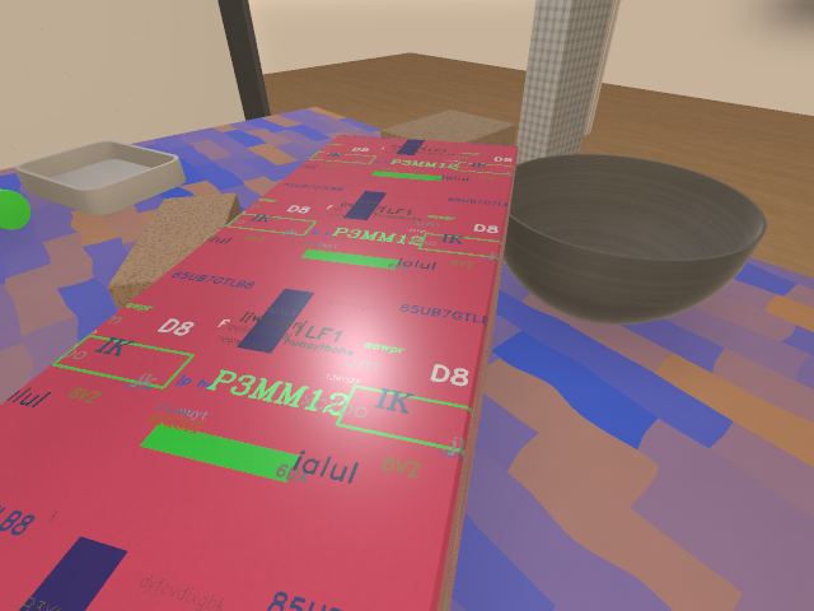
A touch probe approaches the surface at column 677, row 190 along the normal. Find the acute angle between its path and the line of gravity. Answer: 84°.
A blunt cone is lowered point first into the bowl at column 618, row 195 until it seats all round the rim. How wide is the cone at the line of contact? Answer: 0.138 m.
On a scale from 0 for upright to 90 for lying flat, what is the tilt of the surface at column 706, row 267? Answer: 1°.
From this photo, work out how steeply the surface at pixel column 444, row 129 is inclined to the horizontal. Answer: 0°.
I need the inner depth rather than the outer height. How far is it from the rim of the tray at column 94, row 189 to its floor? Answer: 0.020 m.
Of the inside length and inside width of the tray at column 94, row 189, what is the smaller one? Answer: 0.092 m.
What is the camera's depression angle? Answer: 38°.
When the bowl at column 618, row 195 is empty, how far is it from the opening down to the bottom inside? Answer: 0.062 m.
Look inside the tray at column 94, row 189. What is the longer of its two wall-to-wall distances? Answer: 0.127 m.
